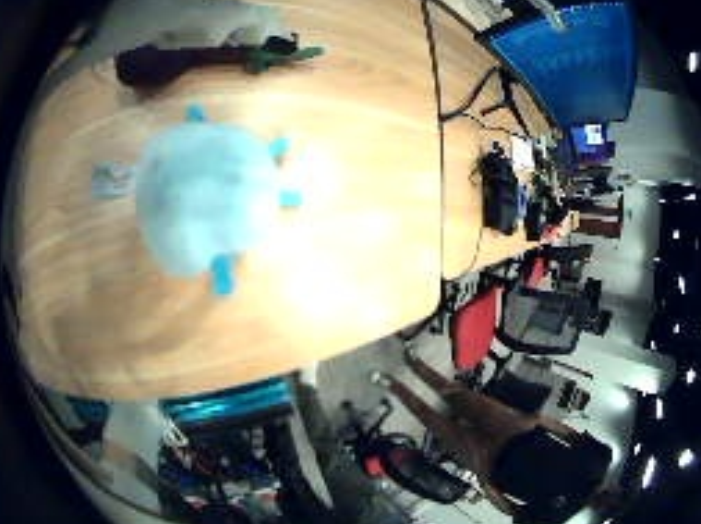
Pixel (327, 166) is 0.0 cm above the table.
